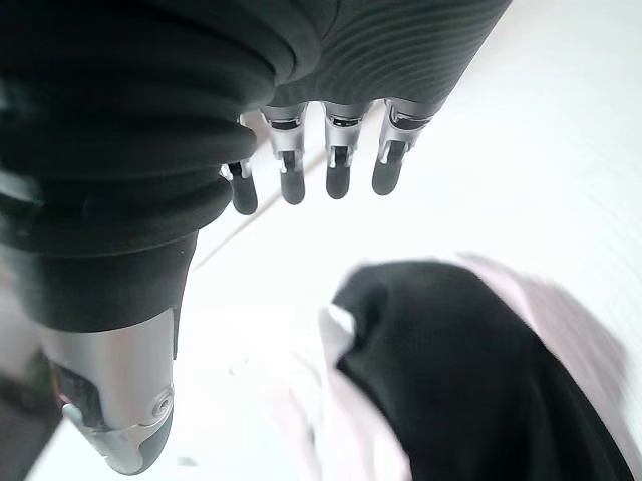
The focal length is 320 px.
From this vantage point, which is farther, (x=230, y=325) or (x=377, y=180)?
(x=230, y=325)

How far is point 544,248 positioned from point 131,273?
1.044 feet

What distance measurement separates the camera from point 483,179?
1.186 ft

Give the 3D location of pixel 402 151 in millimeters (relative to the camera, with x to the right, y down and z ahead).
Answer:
(45, -47, 146)

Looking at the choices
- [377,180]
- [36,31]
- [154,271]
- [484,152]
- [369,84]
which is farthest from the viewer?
[484,152]

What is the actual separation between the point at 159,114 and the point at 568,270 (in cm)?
30.6

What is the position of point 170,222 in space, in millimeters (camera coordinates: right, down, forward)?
(-26, -6, 62)

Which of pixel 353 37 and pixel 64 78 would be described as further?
pixel 353 37

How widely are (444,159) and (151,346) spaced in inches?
17.66

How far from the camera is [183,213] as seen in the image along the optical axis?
64 millimetres

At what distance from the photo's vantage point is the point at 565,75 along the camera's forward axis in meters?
0.369

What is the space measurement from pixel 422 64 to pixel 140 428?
4.71 inches

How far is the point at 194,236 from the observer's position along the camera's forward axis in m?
0.073

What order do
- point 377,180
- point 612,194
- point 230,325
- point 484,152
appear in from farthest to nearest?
1. point 230,325
2. point 484,152
3. point 612,194
4. point 377,180

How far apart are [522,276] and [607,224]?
0.071 metres

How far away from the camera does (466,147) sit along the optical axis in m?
0.413

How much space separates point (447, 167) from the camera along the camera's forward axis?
41.5 cm

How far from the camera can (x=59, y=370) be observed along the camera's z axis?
0.069 meters

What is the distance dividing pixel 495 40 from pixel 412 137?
1.845 feet

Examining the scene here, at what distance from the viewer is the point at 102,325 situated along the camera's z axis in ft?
0.214

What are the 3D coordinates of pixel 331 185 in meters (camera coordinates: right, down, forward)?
(0.015, -0.038, 0.172)

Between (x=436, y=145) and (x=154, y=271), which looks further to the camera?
(x=436, y=145)

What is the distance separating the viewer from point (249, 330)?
0.521m
